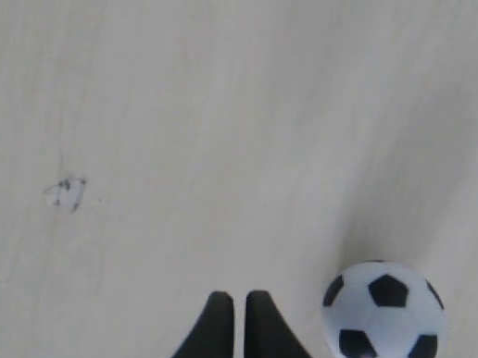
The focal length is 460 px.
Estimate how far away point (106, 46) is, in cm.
13.0
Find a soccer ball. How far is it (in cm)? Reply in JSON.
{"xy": [383, 320], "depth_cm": 12.3}
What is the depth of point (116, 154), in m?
0.137
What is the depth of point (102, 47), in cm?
13.0
